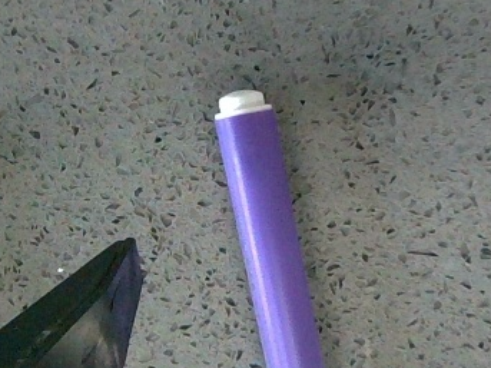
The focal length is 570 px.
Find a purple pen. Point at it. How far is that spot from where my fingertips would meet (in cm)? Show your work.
Where the fingertips would meet: pixel (360, 265), depth ≈ 10.2 cm
Purple pen: pixel (245, 120), depth ≈ 14.4 cm
Forward = object depth − fingertip depth = 14.4 − 10.2 = 4.2 cm
Right of the fingertips ≈ -2.5 cm
Down from the fingertips ≈ -2.7 cm
Distance = √(forward² + right² + down²) = √(4.2² + (-2.5)² + (-2.7)²) = 5.6 cm
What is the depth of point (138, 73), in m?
0.16
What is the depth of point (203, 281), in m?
0.16
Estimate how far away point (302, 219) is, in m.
0.16
